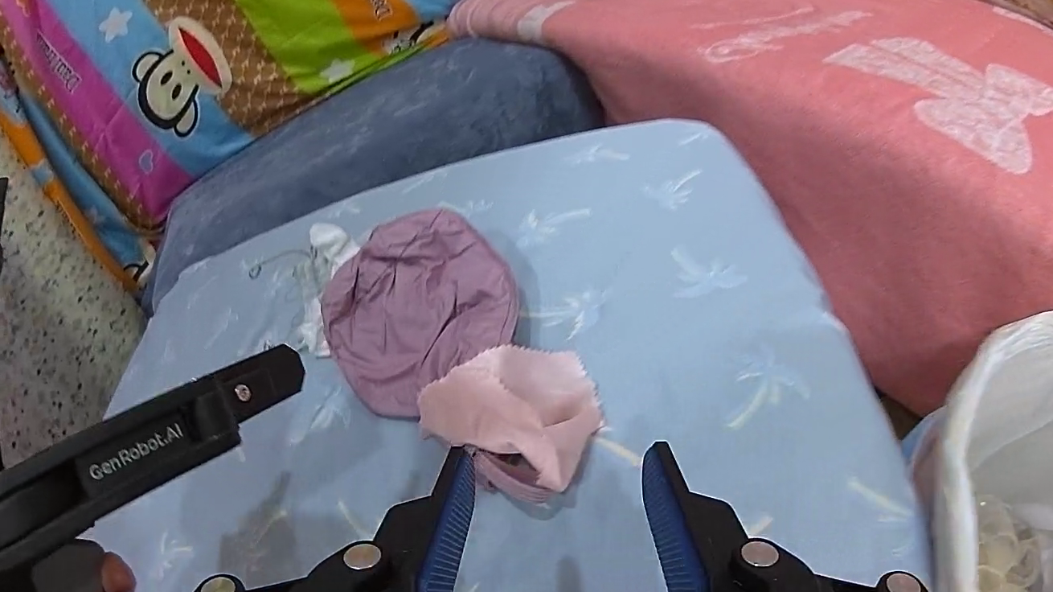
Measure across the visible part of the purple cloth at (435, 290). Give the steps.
Real size ≈ 12.0 cm
Edge pixels: (340, 368), (490, 246)
Size in pixels = √((490 - 340)² + (368 - 246)²) = 193 px
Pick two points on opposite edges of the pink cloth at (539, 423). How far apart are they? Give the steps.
Real size ≈ 6.9 cm
Edge pixels: (463, 363), (581, 456)
Size in pixels = √((581 - 463)² + (456 - 363)²) = 150 px
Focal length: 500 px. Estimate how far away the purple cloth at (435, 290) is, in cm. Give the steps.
Depth = focal length × real size / size in pixels = 500 × 12.0 / 193 = 31.1 cm
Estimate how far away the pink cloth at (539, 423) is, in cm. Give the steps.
Depth = focal length × real size / size in pixels = 500 × 6.9 / 150 = 23.0 cm
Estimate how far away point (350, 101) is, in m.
0.783
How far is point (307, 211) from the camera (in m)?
0.573
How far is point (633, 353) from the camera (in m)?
0.262
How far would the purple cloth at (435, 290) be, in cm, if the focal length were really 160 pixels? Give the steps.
Depth = focal length × real size / size in pixels = 160 × 12.0 / 193 = 9.9 cm
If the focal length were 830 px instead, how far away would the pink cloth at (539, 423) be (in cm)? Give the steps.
Depth = focal length × real size / size in pixels = 830 × 6.9 / 150 = 38.2 cm
